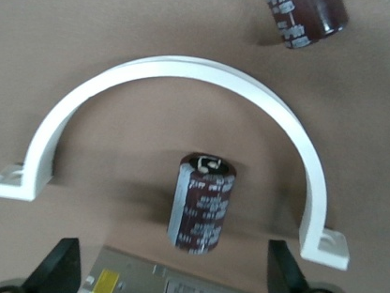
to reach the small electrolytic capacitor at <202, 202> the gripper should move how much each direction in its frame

That's 1.4 centimetres right, 2.2 centimetres up and 2.1 centimetres forward.

